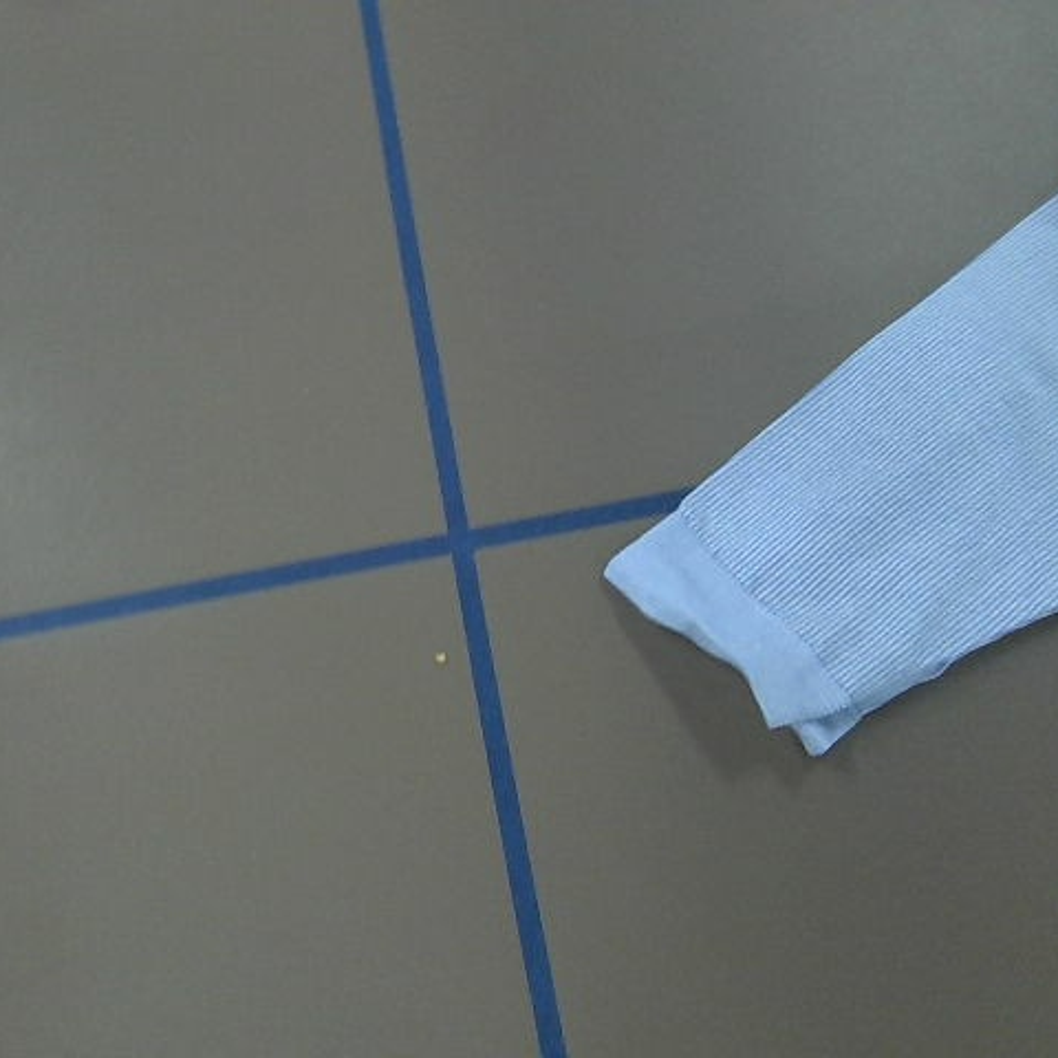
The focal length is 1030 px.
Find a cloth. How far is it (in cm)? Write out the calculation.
Location: (926, 508)
Opposite edges: (855, 355), (1055, 610)
Span in the image = sqrt((1055 - 855)**2 + (610 - 355)**2) = 324 px
Real span ~ 13.7 cm
Distance from the camera = focal length * real span / span in the image = 1030 * 13.7 / 324 = 43.6 cm
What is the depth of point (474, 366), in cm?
48.4
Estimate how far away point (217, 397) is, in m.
0.49
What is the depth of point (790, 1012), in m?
0.40
